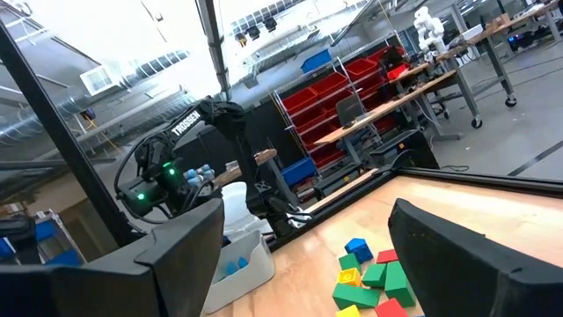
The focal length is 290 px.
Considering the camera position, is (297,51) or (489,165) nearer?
(489,165)

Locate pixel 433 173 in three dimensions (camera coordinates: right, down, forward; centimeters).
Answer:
(35.6, 3.3, 67.0)

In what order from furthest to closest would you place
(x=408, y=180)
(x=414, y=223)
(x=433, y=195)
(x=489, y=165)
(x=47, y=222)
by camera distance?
1. (x=47, y=222)
2. (x=489, y=165)
3. (x=408, y=180)
4. (x=433, y=195)
5. (x=414, y=223)

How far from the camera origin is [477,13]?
4.446 meters

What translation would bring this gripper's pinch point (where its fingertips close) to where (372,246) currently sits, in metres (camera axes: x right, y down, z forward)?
(0.163, 0.149, 0.440)

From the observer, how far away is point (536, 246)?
352mm

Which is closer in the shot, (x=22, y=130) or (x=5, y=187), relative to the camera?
(x=22, y=130)

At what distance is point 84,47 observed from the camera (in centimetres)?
320.6

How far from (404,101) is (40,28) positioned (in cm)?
382.4

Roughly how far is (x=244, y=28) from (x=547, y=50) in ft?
15.625

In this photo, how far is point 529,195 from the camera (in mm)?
445

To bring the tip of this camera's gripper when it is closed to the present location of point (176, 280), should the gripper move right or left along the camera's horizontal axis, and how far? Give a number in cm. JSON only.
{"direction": "left", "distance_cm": 3.6}

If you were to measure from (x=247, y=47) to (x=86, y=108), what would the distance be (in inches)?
97.89

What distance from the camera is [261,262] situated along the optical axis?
620mm

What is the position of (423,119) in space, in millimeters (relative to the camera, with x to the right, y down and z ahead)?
(2044, -588, 4110)

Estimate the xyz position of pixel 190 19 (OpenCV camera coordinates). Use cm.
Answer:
(-118.9, -179.6, 362.3)

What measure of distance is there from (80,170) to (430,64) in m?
3.869

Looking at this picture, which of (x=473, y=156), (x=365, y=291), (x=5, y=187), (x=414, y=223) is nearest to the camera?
(x=414, y=223)

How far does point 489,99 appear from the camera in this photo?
417.7 cm

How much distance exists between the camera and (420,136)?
8.636 feet

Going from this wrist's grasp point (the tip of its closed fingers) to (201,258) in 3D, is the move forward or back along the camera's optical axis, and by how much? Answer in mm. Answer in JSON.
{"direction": "back", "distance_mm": 28}

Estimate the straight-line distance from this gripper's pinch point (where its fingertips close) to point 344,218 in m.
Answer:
0.664

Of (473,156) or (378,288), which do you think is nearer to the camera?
(378,288)

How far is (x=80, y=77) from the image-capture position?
3.418m

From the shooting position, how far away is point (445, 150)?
3.297 m

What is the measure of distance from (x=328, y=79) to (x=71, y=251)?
14.772 ft

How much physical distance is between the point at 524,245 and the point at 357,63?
4.826 metres
